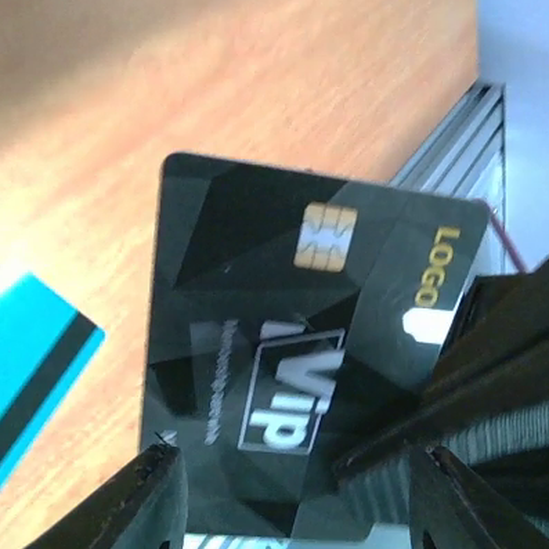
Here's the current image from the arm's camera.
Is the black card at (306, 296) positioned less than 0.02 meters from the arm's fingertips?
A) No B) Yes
A)
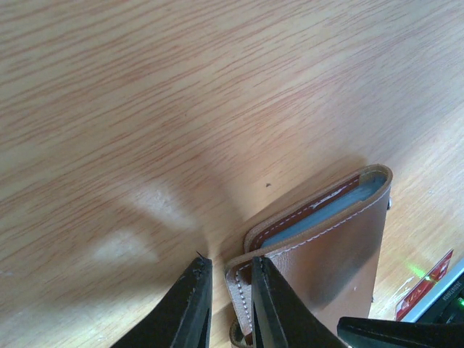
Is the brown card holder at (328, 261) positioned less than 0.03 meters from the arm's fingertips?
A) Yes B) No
B)
